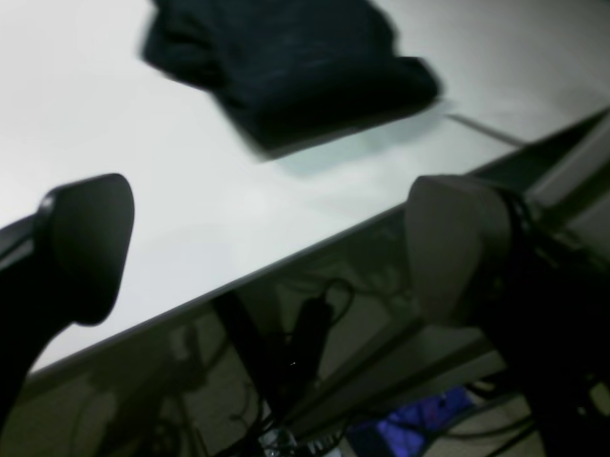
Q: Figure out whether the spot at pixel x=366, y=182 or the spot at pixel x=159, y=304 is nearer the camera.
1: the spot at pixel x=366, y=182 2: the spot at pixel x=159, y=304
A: 2: the spot at pixel x=159, y=304
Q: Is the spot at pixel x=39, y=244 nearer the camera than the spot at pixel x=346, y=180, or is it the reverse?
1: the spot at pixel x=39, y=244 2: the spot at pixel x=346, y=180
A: 1: the spot at pixel x=39, y=244
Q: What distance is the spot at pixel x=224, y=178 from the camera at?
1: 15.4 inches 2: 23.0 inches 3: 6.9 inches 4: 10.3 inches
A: 4: 10.3 inches
